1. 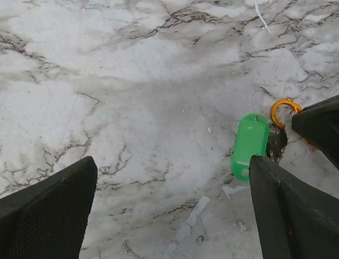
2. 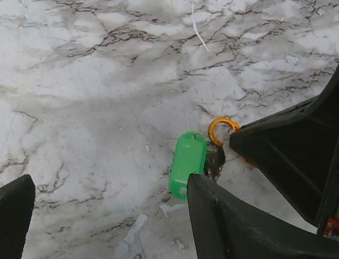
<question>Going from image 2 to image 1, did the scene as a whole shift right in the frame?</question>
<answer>yes</answer>
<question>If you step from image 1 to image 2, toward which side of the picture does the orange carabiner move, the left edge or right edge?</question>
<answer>left edge</answer>
